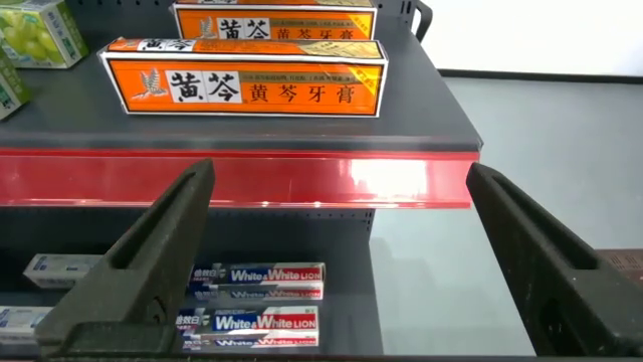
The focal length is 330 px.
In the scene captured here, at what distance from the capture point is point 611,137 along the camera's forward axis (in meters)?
1.951

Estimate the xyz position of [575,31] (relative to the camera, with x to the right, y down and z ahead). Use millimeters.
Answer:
(1759, -1022, 2224)

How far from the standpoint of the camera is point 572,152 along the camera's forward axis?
1.911 m

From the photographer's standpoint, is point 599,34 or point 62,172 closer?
point 62,172

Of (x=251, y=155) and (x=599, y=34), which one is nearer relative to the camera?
(x=251, y=155)

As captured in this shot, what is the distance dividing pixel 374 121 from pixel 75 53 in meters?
0.295

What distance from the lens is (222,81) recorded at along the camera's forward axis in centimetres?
23.4

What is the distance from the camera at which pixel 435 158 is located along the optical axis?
23.1 centimetres

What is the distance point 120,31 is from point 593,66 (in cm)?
308.3

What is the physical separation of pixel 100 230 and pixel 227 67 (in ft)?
2.067

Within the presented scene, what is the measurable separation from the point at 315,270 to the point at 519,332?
38.87 inches

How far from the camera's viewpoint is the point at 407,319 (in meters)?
1.138

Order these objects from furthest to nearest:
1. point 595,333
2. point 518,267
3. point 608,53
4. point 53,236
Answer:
point 608,53 → point 53,236 → point 518,267 → point 595,333

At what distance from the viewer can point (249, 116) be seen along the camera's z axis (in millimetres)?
253

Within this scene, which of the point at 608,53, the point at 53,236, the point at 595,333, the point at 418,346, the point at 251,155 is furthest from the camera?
the point at 608,53

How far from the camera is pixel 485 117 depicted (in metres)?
2.012

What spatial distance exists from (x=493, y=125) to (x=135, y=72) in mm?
2115

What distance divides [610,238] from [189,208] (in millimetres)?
1939

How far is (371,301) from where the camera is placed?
573 mm

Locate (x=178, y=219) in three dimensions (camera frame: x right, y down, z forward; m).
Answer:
(-0.039, 0.011, 0.091)

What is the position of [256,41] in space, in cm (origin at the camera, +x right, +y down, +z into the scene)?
(-4.5, -10.0, 23.7)

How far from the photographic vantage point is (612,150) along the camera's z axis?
1881 millimetres

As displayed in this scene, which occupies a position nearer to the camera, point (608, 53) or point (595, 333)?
point (595, 333)
